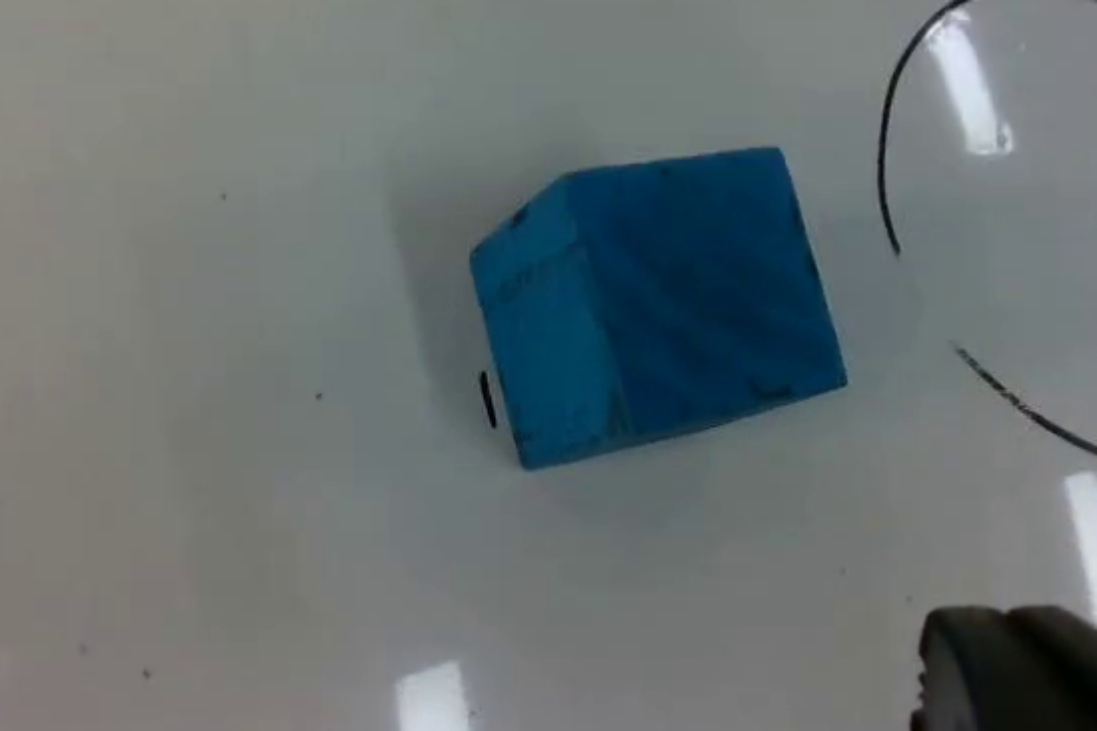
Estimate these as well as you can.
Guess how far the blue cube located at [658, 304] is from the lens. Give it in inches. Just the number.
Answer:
8.8
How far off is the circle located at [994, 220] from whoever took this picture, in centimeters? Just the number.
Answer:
33.0
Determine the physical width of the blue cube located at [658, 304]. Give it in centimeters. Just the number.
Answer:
6.9
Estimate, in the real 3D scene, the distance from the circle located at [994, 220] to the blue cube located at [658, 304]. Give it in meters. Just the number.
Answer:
0.150
